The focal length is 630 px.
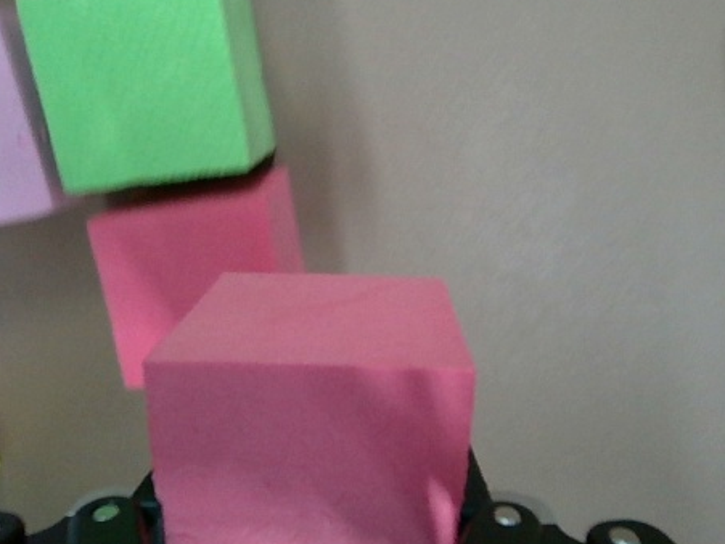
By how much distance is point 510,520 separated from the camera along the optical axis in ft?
0.377

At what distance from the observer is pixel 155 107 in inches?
7.34

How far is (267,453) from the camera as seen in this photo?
115mm

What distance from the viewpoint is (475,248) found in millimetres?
260

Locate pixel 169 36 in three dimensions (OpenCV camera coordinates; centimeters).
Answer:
(-5.7, -7.0, 18.1)

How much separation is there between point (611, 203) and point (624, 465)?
125 millimetres

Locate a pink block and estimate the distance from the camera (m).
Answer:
[307, 443], 0.114 m

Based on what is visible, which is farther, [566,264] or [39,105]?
[566,264]

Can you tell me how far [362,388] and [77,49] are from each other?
0.461 feet

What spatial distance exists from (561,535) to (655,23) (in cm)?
19.7

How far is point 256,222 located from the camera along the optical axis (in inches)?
7.79

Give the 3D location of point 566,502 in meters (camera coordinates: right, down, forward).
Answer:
(0.096, 0.108, 0.297)

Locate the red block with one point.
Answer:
(190, 258)

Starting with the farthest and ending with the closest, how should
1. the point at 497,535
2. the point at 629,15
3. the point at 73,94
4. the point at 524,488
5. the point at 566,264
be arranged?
1. the point at 524,488
2. the point at 566,264
3. the point at 629,15
4. the point at 73,94
5. the point at 497,535

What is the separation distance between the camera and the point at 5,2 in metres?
0.232

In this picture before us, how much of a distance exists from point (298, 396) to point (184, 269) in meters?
0.104

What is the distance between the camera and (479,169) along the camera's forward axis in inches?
9.84

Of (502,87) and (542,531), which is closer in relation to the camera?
(542,531)

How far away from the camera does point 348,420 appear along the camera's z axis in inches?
4.45
